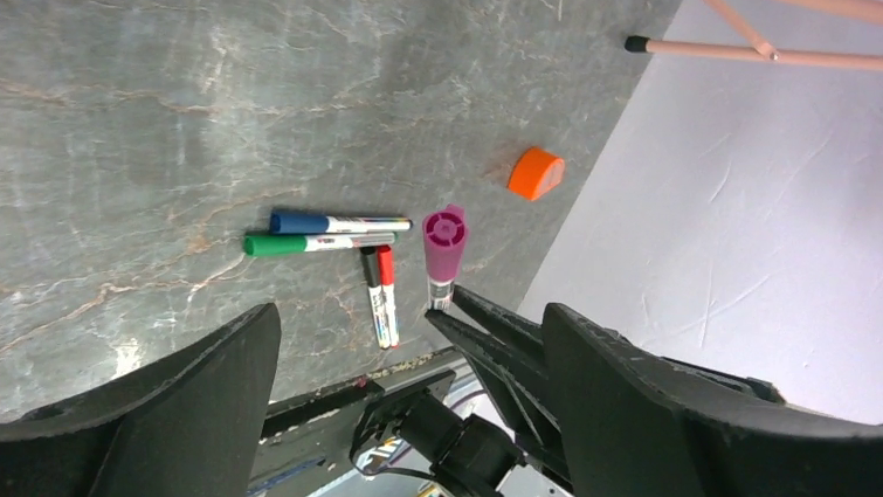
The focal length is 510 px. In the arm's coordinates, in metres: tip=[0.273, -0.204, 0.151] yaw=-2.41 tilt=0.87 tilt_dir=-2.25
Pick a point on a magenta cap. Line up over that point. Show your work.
Magenta cap: pixel (443, 226)
Where the gripper would land: (156, 147)
Offset right in the image: about 0.023 m
Offset up in the image: about 0.015 m (as if seen from straight overhead; perspective puts the point's pixel below the landing spot)
Image right, in the arm's axes = (cos(yaw), sin(yaw)) = (cos(-2.41), sin(-2.41)) = (-0.744, -0.668)
Image up, in the arm's axes = (-sin(yaw), cos(yaw)) = (0.668, -0.744)
Move = offset right * image right + offset up * image up = 0.023 * (-0.744, -0.668) + 0.015 * (0.668, -0.744) = (-0.007, -0.027) m
New position = tip + move = (0.273, -0.204) + (-0.007, -0.027) = (0.266, -0.231) m
Length of the move = sqrt((-0.007)^2 + (-0.027)^2) = 0.028 m
Lined up already (within 0.02 m)? 0.028 >= 0.02, so no
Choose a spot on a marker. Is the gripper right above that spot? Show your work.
Marker: pixel (289, 222)
Where the gripper would land: (156, 147)
Offset right in the image: about 0.050 m
Offset up in the image: about -0.070 m
Image right, in the arm's axes = (cos(yaw), sin(yaw)) = (cos(-2.41), sin(-2.41)) = (-0.744, -0.668)
Image up, in the arm's axes = (-sin(yaw), cos(yaw)) = (0.668, -0.744)
Move = offset right * image right + offset up * image up = 0.050 * (-0.744, -0.668) + (-0.070) * (0.668, -0.744) = (-0.084, 0.019) m
New position = tip + move = (0.273, -0.204) + (-0.084, 0.019) = (0.189, -0.185) m
Length of the move = sqrt((-0.084)^2 + 0.019^2) = 0.086 m
Lined up (within 0.02 m)? 0.086 >= 0.02, so no
